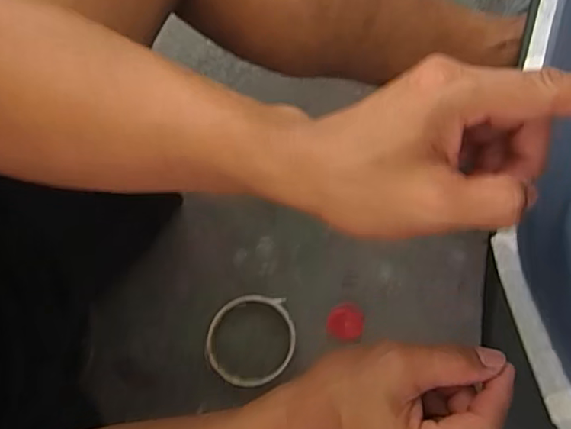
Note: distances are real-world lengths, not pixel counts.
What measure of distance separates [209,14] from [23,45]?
173 mm

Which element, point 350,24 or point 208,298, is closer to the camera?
point 350,24

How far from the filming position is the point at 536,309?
32.7 centimetres

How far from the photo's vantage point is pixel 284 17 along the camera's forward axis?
1.304ft

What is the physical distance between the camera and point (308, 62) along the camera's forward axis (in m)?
0.412

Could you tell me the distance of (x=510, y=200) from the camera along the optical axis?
22.0cm

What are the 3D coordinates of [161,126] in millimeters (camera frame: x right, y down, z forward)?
(-58, -42, 259)

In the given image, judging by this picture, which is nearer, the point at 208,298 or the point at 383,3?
the point at 383,3

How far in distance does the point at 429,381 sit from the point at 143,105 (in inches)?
8.06

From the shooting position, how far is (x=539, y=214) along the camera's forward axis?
0.982ft

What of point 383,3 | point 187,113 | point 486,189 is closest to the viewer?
point 486,189

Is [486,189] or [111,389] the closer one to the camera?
[486,189]

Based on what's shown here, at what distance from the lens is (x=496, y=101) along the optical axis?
0.213m

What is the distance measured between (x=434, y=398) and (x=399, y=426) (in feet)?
0.160

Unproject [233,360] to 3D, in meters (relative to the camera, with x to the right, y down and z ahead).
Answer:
(-0.048, 0.137, 0.518)

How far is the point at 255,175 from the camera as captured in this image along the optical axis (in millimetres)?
258

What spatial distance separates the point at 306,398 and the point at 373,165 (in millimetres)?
145

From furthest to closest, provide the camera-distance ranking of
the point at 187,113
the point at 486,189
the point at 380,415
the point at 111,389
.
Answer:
the point at 111,389 → the point at 380,415 → the point at 187,113 → the point at 486,189

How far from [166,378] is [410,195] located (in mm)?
374

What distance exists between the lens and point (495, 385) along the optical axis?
289 millimetres

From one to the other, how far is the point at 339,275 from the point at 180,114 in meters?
0.319

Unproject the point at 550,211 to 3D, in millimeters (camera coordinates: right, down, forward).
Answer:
(148, -2, 294)

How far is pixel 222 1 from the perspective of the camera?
0.392 metres
